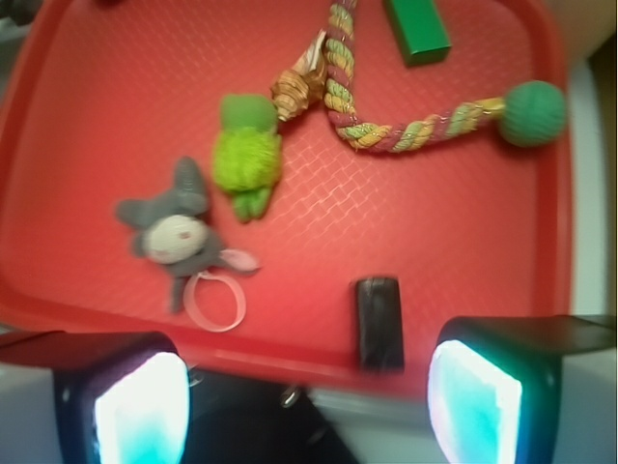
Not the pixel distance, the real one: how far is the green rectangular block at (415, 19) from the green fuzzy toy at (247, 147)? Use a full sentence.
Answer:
The real-world distance between the green rectangular block at (415, 19) and the green fuzzy toy at (247, 147) is approximately 155mm.
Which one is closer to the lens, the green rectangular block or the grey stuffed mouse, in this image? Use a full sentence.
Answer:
Between the green rectangular block and the grey stuffed mouse, the lens is nearest to the grey stuffed mouse.
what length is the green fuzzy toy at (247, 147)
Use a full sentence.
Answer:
The actual length of the green fuzzy toy at (247, 147) is close to 75mm.
